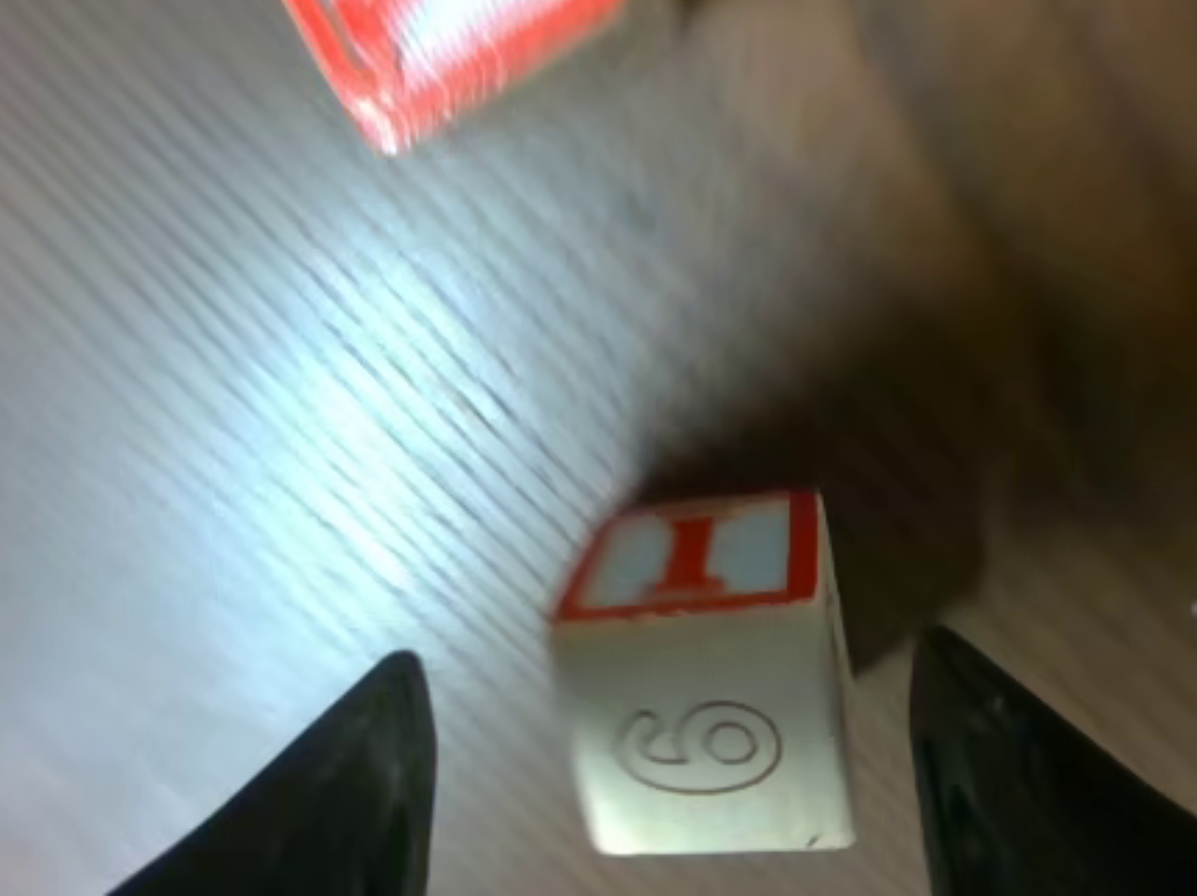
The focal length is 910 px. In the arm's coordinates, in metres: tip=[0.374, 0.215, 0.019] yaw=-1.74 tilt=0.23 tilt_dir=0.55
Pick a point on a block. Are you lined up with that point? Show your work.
Block: at (696, 621)
Going straight down, the gripper lands at: (644, 721)
Error right in the image ≈ 0.005 m
Error up in the image ≈ 0.013 m
Image right, in the arm's axes = (cos(yaw), sin(yaw)) = (cos(-1.74), sin(-1.74)) = (-0.168, -0.986)
Image up, in the arm's axes = (-sin(yaw), cos(yaw)) = (0.986, -0.168)
Move = error right × image right + error up × image up = 0.005 × (-0.168, -0.986) + 0.013 × (0.986, -0.168) = (0.012, -0.007) m
Target = tip + move = (0.374, 0.215) + (0.012, -0.007) = (0.386, 0.208) m
Length of the move = √(0.012² + (-0.007)²) = 0.014 m
Lined up (within 0.02 m)? 0.014 < 0.02, so yes
